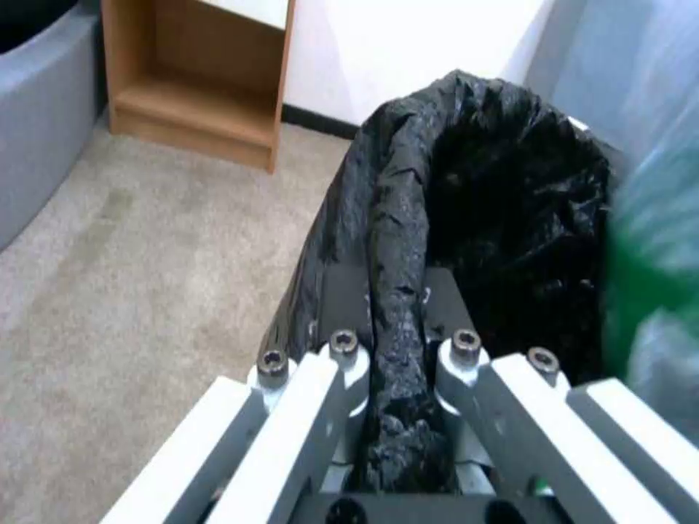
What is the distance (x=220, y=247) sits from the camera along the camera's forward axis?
27.50 inches

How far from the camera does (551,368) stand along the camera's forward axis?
0.083 meters

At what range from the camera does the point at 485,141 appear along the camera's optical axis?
0.182 m

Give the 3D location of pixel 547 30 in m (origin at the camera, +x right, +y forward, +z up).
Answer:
(0.653, 1.161, 0.566)

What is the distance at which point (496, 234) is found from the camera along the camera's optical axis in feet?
0.703

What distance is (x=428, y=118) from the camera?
14.8cm

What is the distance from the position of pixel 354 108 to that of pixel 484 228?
3.546ft

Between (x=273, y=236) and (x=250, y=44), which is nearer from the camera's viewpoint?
(x=273, y=236)

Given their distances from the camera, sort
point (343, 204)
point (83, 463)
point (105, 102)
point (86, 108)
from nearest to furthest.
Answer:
point (343, 204)
point (83, 463)
point (86, 108)
point (105, 102)

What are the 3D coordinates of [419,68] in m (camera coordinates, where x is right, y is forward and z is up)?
(0.234, 1.189, 0.483)

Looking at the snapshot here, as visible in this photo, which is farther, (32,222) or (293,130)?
(293,130)

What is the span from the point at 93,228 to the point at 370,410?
2.363ft

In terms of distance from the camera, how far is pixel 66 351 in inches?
18.63

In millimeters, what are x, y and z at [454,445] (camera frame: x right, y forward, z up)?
(27, 89, -35)

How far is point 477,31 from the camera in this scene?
3.802ft

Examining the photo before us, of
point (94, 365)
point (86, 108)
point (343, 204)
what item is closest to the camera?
point (343, 204)

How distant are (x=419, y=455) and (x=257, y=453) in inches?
1.56

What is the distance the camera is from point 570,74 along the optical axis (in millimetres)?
1087

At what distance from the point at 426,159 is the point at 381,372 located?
72mm

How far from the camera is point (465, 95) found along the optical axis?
16.7cm

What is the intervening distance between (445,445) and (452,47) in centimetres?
126.0

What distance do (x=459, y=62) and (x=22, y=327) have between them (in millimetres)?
1224
